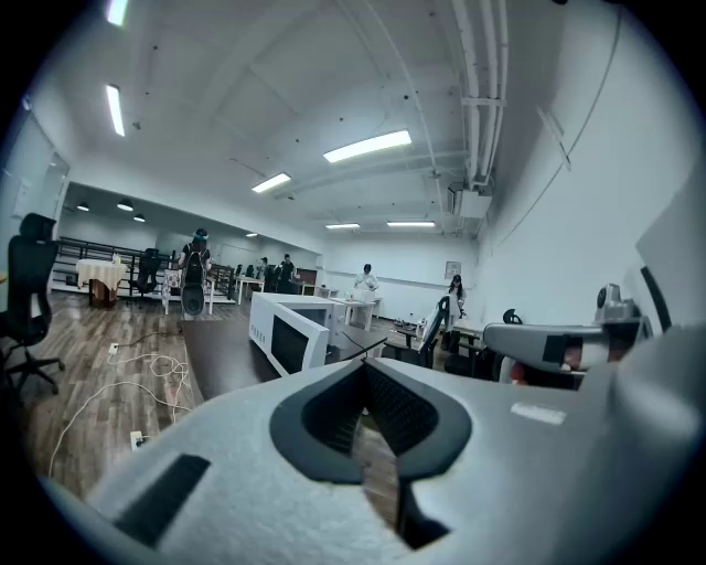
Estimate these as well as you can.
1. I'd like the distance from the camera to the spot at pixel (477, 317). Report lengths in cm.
About 356 cm.
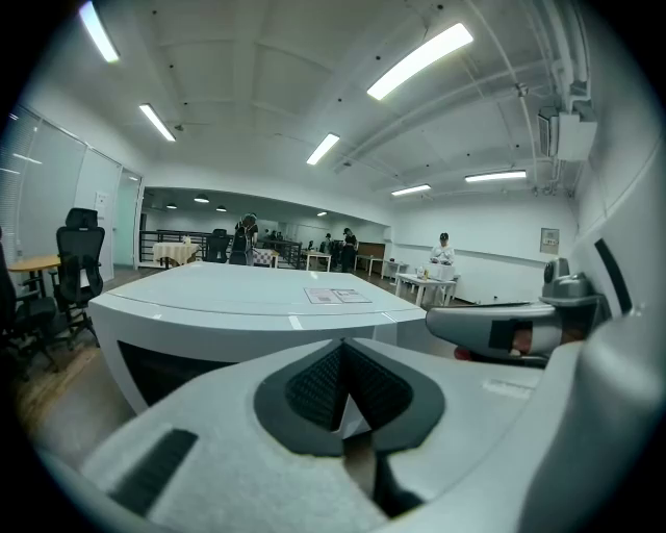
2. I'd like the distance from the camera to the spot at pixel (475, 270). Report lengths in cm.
About 350 cm.
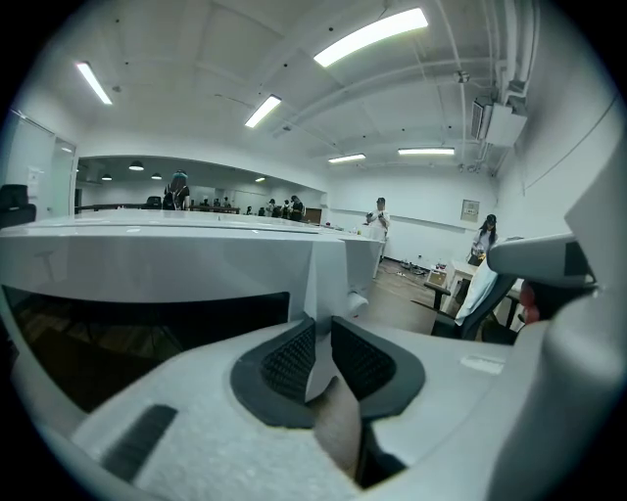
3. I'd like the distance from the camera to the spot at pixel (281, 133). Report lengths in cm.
About 370 cm.
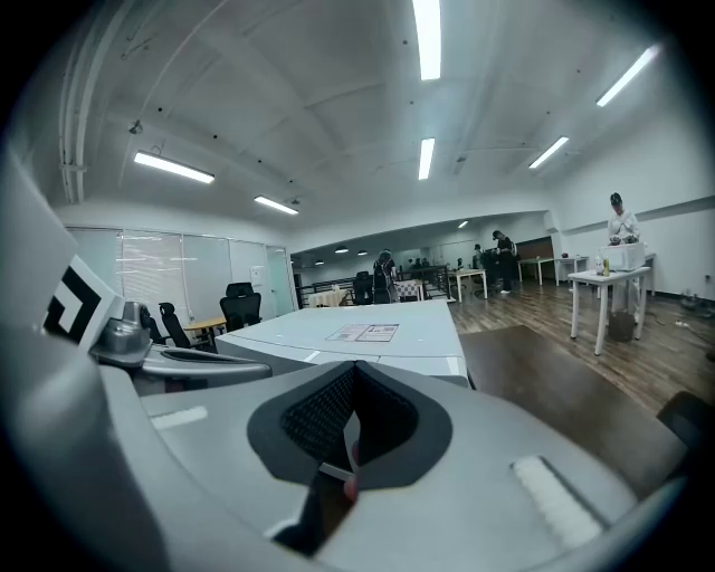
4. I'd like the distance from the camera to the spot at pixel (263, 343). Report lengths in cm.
About 25 cm.
